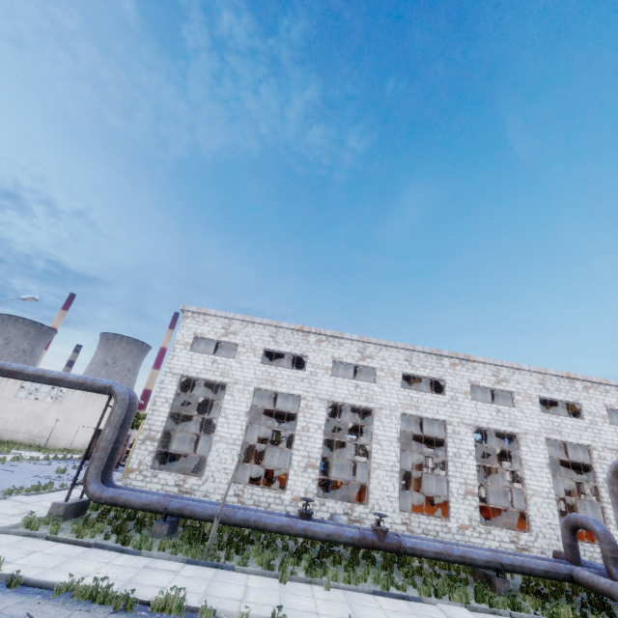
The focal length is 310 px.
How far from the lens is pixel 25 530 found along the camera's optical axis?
32.2ft

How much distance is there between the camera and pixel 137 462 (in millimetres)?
16516

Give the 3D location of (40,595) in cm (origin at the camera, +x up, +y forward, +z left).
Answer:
(-622, 671, 584)

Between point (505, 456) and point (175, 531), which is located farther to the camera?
point (505, 456)

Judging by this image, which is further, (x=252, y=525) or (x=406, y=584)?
(x=252, y=525)

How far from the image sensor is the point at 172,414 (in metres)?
20.6

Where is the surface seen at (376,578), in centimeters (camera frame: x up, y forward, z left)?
(-944, 1080, -235)

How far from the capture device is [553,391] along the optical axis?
2023cm

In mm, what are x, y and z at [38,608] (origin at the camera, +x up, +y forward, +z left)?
(-5913, 6094, 5342)

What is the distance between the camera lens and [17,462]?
78.2 ft

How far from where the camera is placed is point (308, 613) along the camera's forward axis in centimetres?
792

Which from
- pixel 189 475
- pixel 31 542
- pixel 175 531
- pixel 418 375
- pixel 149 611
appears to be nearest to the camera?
pixel 149 611

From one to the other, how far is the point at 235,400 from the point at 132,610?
11699mm

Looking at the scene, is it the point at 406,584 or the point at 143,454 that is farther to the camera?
the point at 143,454

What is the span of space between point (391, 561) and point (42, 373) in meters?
17.0

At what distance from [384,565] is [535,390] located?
1485 centimetres

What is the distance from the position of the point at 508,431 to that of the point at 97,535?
2125 centimetres

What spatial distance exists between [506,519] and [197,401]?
23.3m

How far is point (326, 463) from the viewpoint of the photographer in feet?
111

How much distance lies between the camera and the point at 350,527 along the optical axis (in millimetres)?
13266

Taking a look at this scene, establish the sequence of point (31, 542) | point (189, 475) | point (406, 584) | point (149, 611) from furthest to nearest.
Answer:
point (189, 475) → point (406, 584) → point (31, 542) → point (149, 611)

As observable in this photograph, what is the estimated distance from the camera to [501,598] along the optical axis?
11.6 metres

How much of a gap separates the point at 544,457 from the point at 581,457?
53.7m
